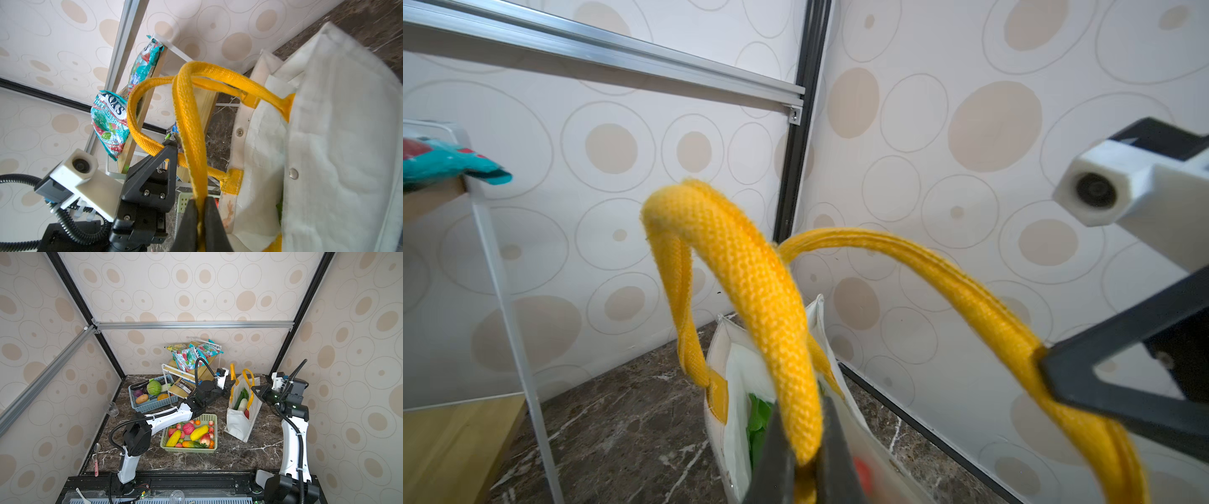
For alignment with the yellow woven fabric strap handle at pixel 752,280, how should the TCP move sideways and vertically in the tool frame?
Answer:
left: 1.1 cm and up: 5.2 cm
How far away from the viewer does the yellow woven fabric strap handle at pixel 752,280 sit?
Answer:
6.7 cm
